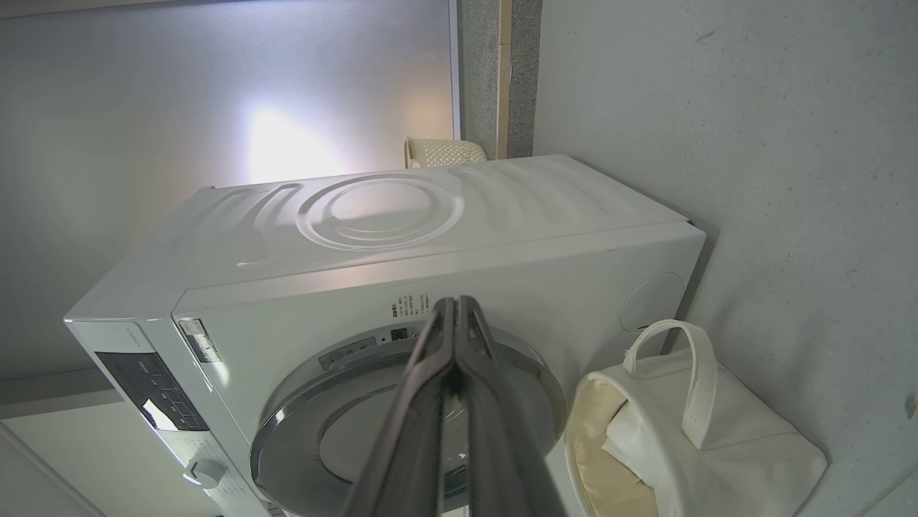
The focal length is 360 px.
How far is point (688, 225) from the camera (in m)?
0.537
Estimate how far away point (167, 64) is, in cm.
96.3
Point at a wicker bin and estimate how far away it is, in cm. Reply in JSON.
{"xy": [440, 153], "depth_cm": 98.7}
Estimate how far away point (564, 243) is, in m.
0.492
